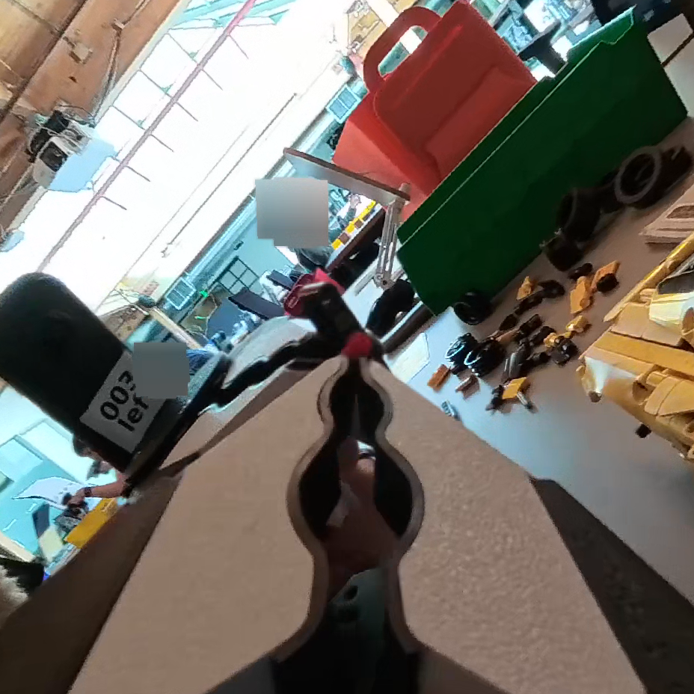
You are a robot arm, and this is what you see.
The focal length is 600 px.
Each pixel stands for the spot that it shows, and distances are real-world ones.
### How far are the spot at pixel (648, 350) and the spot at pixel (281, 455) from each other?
I'd say 169 mm.

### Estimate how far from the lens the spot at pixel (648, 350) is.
Approximately 217 mm.

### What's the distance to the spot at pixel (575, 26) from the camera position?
3555 mm or so.

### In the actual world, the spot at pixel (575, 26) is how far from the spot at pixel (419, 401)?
~4042 mm

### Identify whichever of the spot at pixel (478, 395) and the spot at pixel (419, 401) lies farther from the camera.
The spot at pixel (478, 395) is the more distant one.

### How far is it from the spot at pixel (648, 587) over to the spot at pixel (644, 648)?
10 mm

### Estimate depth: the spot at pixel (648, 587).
Looks like 72 mm.

